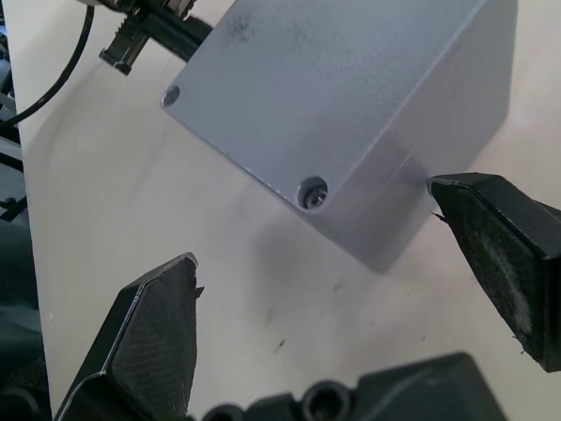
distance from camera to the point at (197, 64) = 0.11 m.
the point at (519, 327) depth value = 0.07 m.
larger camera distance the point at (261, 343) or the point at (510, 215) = The point at (261, 343).
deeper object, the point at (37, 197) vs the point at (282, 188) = The point at (37, 197).
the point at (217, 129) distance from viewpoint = 0.10 m.
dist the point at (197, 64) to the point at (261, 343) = 0.09 m.
